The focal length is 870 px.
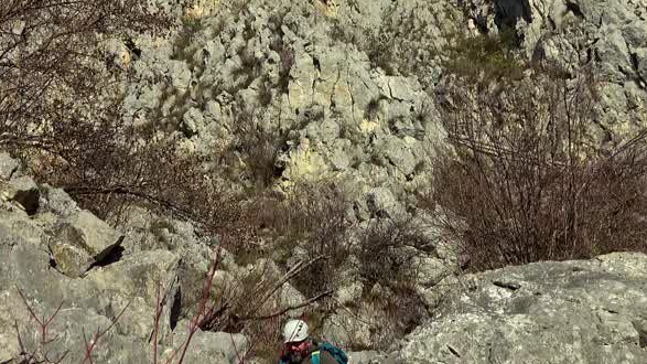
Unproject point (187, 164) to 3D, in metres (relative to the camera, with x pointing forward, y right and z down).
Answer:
(14.56, -2.26, -0.29)

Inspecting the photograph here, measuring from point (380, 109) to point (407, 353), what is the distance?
1640 centimetres

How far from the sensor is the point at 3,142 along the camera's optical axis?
37.7 ft

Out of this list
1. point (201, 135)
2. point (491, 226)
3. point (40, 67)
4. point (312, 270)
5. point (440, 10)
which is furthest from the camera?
point (440, 10)

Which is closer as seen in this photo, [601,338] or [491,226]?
[601,338]

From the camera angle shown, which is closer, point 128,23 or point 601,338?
point 601,338

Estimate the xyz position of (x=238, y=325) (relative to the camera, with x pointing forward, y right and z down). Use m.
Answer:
(9.41, -0.91, 1.55)

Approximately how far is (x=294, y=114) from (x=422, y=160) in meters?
3.80

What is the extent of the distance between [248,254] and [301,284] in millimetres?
1435

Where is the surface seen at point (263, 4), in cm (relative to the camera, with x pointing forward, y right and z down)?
(2728, -187, -558)

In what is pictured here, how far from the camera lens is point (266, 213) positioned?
20102 millimetres

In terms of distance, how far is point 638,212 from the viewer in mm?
15732

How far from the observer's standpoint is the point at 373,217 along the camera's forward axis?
1998cm

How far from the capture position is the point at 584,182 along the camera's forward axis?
13999mm

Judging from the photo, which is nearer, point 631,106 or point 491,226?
point 491,226

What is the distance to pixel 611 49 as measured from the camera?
26.1m

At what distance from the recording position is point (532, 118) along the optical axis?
14.7 metres

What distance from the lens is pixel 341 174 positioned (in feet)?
72.2

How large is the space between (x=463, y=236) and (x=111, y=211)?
20.2ft

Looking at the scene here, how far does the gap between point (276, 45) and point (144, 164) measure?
11.8 metres

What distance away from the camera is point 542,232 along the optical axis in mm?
13774

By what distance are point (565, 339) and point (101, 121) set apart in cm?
823

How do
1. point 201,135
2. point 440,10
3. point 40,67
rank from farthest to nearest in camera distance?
1. point 440,10
2. point 201,135
3. point 40,67
